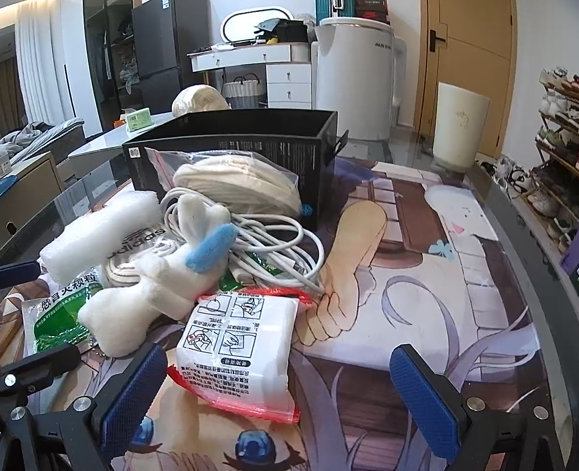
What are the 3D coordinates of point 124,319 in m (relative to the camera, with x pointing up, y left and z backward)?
(-0.040, 0.084, -0.115)

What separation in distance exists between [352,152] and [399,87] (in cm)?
22.4

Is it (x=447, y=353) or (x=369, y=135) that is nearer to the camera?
(x=447, y=353)

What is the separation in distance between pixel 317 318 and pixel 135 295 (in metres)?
0.100

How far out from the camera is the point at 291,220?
163 mm

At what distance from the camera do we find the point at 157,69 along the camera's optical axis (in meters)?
1.904

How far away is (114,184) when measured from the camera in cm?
32.2

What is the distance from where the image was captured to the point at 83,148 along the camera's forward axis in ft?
3.462

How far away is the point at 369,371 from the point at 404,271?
0.271 ft

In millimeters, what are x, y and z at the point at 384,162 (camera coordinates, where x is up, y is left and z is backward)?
(105, -131, -355)

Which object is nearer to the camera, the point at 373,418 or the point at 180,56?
the point at 373,418

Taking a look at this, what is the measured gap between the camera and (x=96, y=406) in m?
0.053

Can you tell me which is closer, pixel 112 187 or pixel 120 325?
pixel 120 325

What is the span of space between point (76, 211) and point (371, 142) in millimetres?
463

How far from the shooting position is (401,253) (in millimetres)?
192

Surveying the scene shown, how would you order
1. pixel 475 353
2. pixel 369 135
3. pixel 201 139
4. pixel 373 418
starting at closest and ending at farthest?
pixel 373 418 → pixel 475 353 → pixel 201 139 → pixel 369 135

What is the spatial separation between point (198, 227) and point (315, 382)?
10.0cm

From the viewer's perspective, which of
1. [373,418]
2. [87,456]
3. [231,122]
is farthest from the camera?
[231,122]

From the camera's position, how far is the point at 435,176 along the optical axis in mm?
322

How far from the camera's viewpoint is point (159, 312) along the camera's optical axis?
0.421ft

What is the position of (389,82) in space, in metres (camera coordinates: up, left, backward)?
(0.275, -0.175, -0.400)

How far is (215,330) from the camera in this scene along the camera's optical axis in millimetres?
109

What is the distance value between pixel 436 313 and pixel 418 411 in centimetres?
9.0
